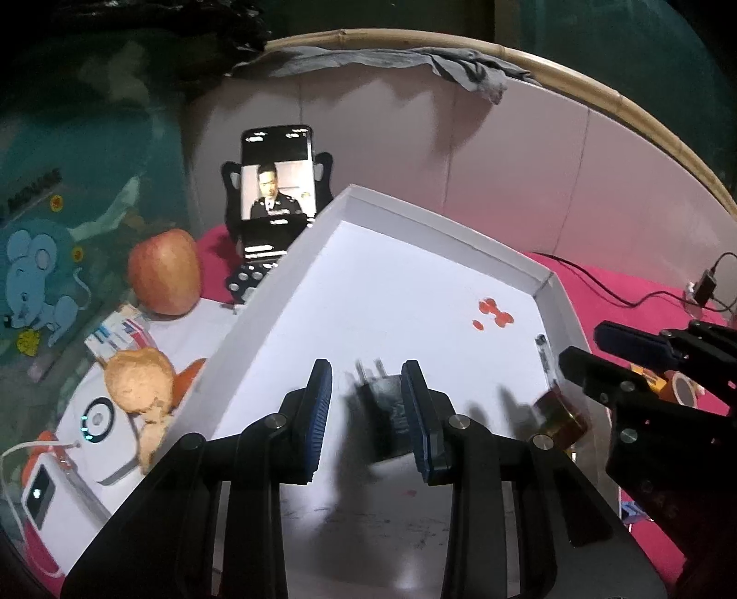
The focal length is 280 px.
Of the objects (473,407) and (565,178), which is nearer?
(473,407)

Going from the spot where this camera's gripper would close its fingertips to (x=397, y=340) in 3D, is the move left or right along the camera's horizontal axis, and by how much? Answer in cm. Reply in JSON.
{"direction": "right", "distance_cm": 2.3}

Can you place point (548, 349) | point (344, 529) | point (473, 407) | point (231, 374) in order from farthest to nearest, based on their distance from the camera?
point (548, 349) > point (473, 407) > point (231, 374) > point (344, 529)

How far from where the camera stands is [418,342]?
202 millimetres

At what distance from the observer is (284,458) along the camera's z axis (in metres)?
0.064

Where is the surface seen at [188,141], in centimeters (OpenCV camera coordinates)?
(-27.7, -25.1, 33.0)

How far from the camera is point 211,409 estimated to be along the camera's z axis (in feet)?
0.375

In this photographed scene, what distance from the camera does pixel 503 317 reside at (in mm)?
250

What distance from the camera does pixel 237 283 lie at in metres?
0.233

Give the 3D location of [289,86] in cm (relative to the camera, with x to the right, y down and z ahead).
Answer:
(-9.7, -27.8, 28.0)

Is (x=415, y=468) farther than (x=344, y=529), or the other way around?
(x=415, y=468)

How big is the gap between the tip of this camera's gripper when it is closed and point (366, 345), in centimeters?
5.9

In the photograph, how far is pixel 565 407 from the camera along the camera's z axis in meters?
0.151

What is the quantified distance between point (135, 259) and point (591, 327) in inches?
19.53

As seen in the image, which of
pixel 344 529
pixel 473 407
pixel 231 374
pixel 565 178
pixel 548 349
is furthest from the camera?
pixel 565 178

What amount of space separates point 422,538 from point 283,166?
12.18 inches

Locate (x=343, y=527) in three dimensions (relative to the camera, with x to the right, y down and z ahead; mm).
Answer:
(-10, 108, 104)

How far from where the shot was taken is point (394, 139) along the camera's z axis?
31.8 centimetres

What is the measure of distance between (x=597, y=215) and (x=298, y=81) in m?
0.475

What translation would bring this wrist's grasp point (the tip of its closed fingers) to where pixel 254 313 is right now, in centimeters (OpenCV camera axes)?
(-5.9, -2.8, 1.6)

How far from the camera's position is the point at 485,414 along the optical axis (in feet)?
0.555

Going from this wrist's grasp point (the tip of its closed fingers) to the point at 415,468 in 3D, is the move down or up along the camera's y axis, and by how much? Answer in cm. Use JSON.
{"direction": "down", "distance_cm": 5.6}

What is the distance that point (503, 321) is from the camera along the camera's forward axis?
245 millimetres

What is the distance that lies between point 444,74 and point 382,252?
0.776 feet

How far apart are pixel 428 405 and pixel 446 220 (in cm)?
23.0

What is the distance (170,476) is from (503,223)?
1.421 feet

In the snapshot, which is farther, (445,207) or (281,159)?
(445,207)
